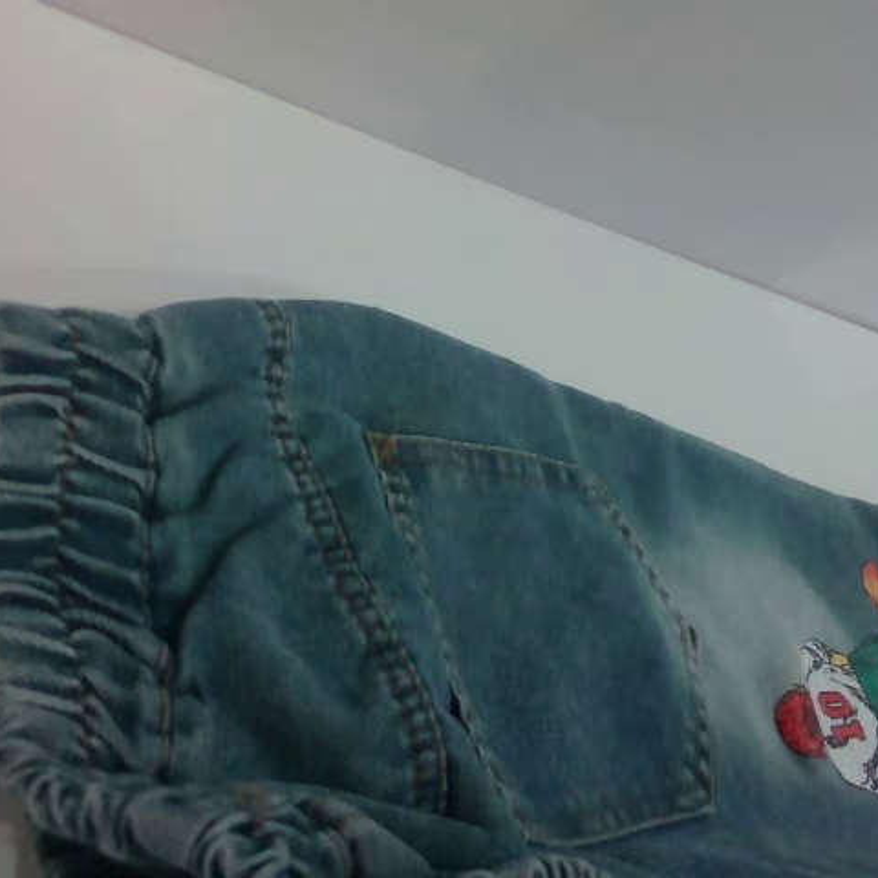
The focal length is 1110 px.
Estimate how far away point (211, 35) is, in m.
0.357
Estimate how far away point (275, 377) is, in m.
0.302
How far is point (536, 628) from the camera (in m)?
0.339
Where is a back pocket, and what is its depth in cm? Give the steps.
Pixel: (575, 657)
Edge pixels: (503, 449), (625, 830)
Size in the image = √((625 − 503)² + (830 − 449)²) = 400 px
Physical size ≈ 12.2 cm
Depth = focal length × physical size ÷ size in the image = 1110 × 12.2 ÷ 400 = 33.9 cm
